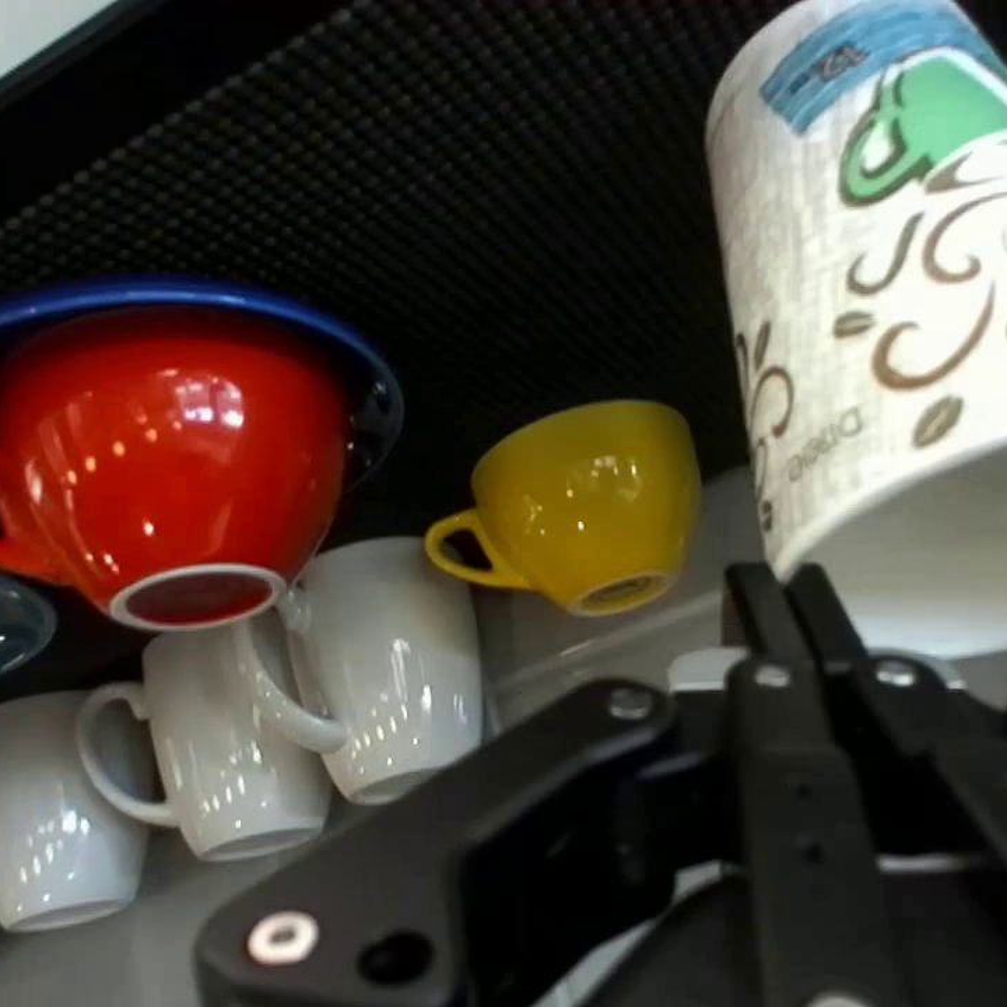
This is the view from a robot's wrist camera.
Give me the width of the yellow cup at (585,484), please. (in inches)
3.4in.
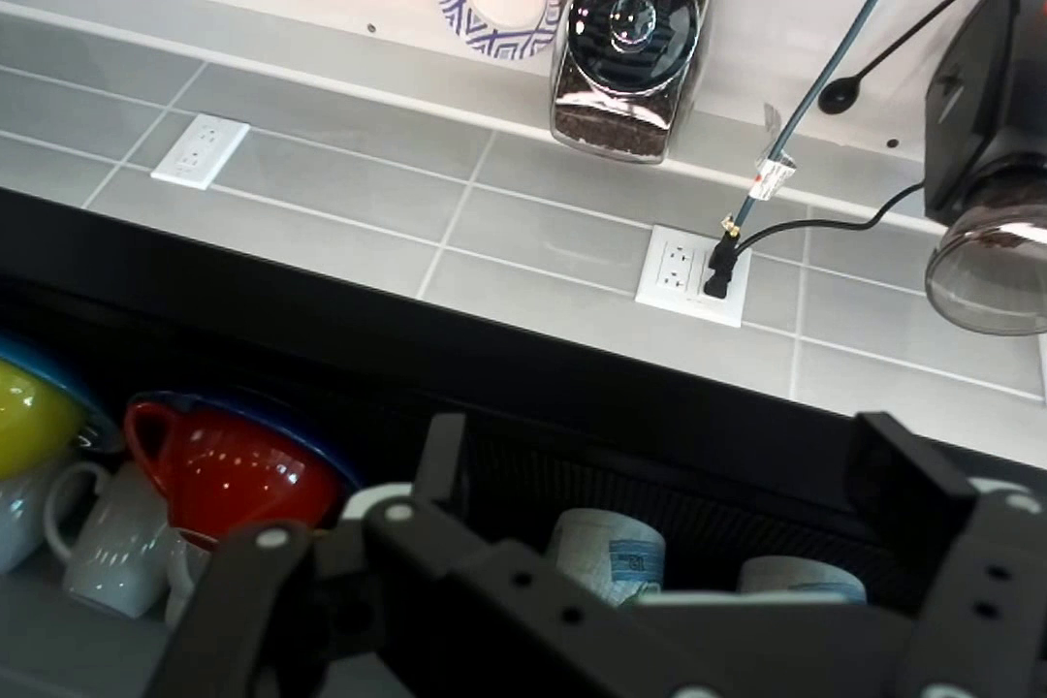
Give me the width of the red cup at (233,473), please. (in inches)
2.7in.
